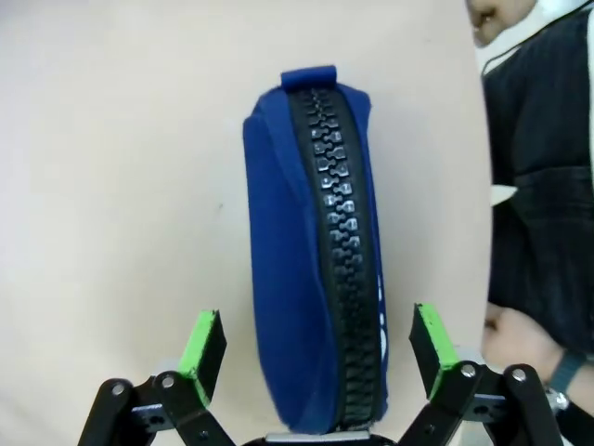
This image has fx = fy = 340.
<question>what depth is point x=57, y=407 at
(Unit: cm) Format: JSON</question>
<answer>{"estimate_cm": 23.5}</answer>
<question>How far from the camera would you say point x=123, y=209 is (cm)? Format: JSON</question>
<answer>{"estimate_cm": 22.5}</answer>
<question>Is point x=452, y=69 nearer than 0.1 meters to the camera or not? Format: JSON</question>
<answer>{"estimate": false}</answer>
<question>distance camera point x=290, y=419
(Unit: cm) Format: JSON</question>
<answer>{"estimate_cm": 18.1}</answer>
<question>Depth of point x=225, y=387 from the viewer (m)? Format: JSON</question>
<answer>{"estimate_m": 0.239}</answer>
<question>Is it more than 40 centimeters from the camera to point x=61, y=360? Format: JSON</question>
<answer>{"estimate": false}</answer>
